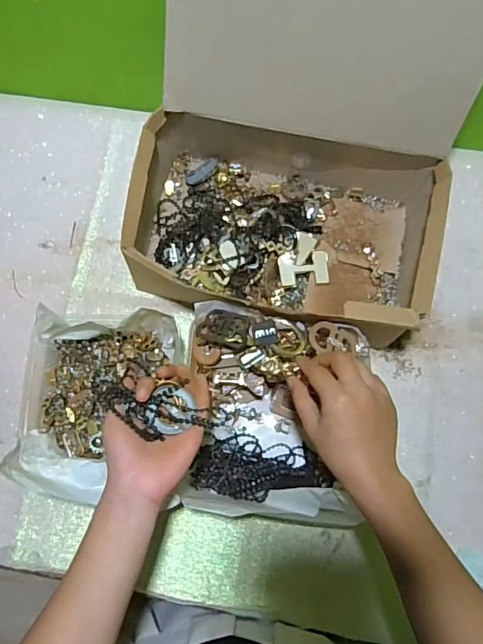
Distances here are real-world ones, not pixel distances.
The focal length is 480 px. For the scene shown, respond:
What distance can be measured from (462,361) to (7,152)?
647mm

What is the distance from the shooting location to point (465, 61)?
468 millimetres

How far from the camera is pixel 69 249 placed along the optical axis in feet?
1.987

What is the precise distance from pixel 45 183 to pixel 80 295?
172 mm

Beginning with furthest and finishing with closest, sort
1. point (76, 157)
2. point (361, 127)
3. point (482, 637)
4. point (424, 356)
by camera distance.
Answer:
point (76, 157) > point (424, 356) > point (361, 127) > point (482, 637)

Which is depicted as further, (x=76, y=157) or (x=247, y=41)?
(x=76, y=157)

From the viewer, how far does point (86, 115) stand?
2.176ft

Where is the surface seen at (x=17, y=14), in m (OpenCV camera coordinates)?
(-0.265, -0.359, 0.552)

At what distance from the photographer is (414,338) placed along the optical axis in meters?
0.591

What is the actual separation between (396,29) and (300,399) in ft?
1.147

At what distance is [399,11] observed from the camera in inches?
17.72

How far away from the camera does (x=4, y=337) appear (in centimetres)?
56.6

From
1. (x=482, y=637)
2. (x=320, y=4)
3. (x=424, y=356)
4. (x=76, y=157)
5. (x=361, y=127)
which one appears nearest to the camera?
(x=482, y=637)

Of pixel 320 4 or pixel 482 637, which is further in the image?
pixel 320 4

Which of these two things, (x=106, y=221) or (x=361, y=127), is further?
(x=106, y=221)

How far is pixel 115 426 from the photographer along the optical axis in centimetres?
40.3

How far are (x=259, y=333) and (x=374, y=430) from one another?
15.7 cm

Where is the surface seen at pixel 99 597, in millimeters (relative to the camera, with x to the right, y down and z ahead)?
(-109, 208, 345)

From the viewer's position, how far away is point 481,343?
59.1 centimetres

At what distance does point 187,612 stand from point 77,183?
0.544m

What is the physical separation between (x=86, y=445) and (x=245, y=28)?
0.455 meters

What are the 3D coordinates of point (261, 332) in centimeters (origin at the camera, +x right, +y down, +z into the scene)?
(1.8, 1.2, 50.2)

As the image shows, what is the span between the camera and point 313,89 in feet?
1.665
